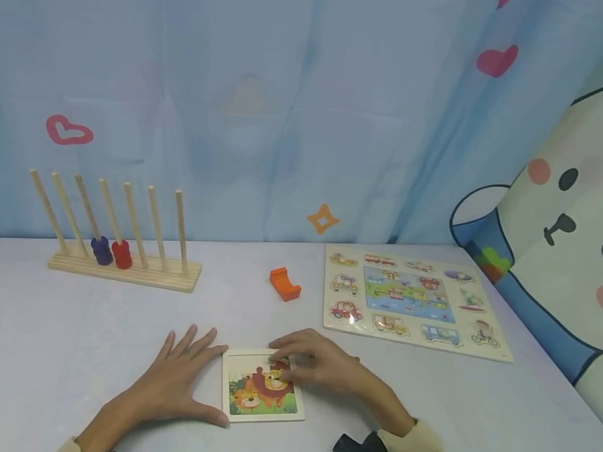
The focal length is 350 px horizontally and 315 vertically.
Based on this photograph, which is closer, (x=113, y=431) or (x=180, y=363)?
(x=113, y=431)

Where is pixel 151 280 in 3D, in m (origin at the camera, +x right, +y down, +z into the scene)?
(-0.270, 0.110, 0.604)

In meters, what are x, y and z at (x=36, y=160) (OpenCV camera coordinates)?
(-0.480, -0.133, 0.576)

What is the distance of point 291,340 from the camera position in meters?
0.53

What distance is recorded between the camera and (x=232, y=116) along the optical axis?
1.760 feet

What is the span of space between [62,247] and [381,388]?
59.2 centimetres

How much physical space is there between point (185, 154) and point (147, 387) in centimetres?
39.4

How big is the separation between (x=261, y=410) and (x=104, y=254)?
391mm

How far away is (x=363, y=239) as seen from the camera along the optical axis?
2.636ft

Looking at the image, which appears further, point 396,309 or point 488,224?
point 488,224

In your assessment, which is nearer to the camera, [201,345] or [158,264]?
[201,345]

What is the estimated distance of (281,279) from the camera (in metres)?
0.65

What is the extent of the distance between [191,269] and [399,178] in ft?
1.41

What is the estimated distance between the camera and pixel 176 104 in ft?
1.70

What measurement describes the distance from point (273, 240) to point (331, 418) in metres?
0.39

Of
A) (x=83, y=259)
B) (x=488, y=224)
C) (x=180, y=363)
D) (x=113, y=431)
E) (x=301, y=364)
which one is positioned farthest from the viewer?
(x=488, y=224)

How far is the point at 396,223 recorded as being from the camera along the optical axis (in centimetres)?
79.2

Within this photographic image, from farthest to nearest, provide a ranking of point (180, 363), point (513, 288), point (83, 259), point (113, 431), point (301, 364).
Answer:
point (513, 288)
point (83, 259)
point (301, 364)
point (180, 363)
point (113, 431)

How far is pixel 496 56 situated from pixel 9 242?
92.0cm

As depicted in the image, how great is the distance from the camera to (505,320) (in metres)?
0.68

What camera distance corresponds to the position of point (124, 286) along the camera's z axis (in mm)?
582

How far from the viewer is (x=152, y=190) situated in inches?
19.52

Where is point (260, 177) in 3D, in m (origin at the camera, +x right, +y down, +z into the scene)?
(-0.075, -0.098, 0.635)
